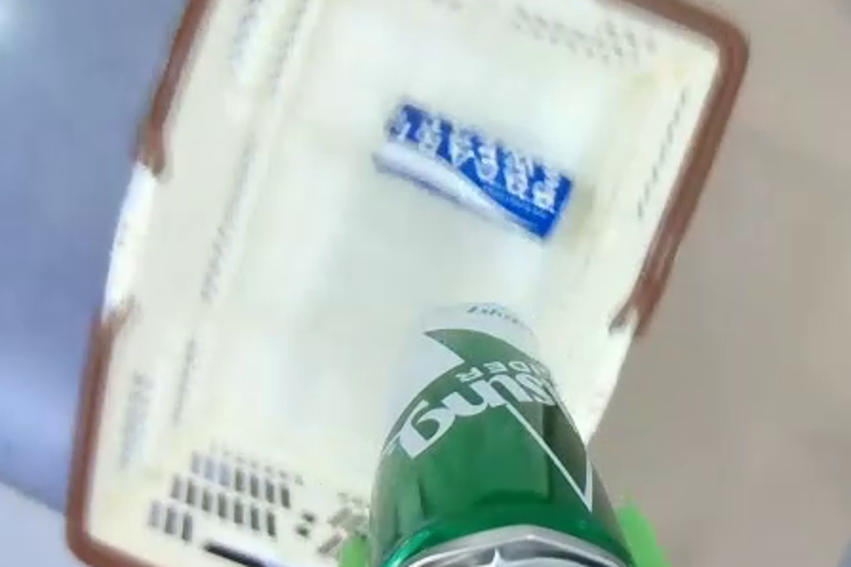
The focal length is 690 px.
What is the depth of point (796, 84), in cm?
46.8
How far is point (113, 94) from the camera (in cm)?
70.9
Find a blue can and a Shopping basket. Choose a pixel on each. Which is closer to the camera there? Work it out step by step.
Blue can: at (478, 170), depth ≈ 43.6 cm
Shopping basket: at (172, 126), depth ≈ 29.0 cm
Compare the depths: 29.0 < 43.6
Closer to the camera: Shopping basket
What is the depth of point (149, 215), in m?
0.303
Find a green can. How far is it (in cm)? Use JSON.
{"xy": [497, 507], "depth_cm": 11.0}
